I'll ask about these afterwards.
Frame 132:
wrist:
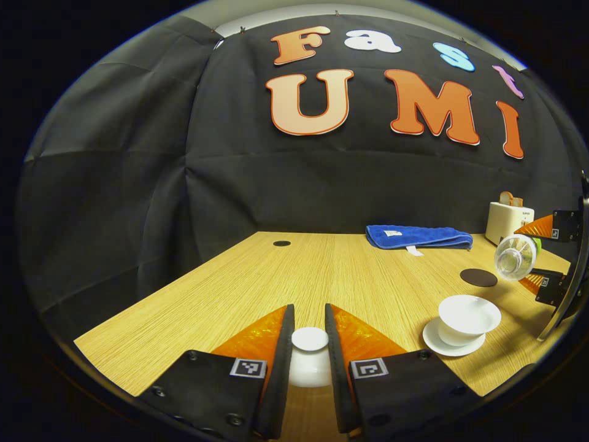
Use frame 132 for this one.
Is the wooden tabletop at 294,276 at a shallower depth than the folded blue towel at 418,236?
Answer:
yes
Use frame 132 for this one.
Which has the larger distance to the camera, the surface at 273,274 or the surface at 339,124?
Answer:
surface at 339,124
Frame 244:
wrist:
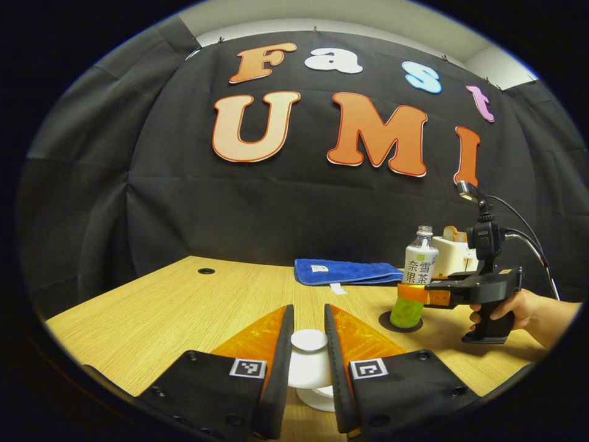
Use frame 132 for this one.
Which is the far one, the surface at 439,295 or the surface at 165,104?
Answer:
surface at 165,104
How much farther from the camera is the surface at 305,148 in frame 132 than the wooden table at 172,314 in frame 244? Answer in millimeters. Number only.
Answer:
335
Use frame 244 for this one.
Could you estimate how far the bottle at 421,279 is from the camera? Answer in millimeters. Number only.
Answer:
265
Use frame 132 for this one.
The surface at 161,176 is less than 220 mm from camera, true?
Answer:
no
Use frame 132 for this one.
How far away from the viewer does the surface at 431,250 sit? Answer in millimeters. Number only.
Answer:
487
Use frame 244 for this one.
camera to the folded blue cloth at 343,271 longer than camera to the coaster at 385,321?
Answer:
yes
